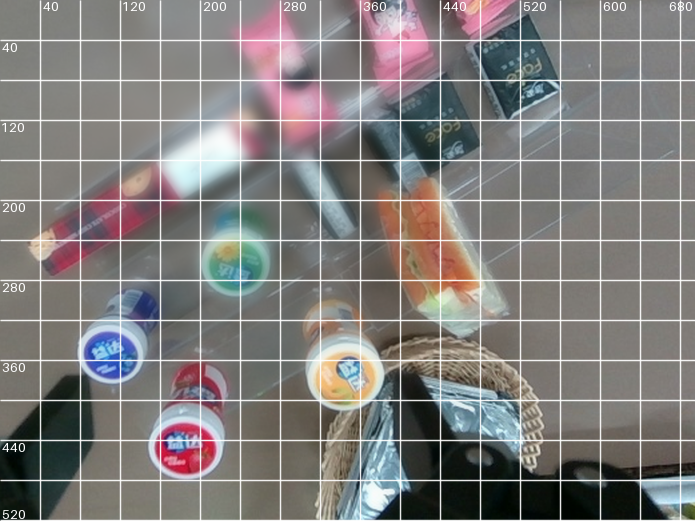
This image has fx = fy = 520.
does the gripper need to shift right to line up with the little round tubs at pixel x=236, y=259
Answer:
No.
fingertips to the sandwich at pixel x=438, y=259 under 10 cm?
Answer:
No.
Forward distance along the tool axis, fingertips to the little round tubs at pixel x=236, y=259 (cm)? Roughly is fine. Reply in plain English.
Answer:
Roughly 26 cm ahead of the tips.
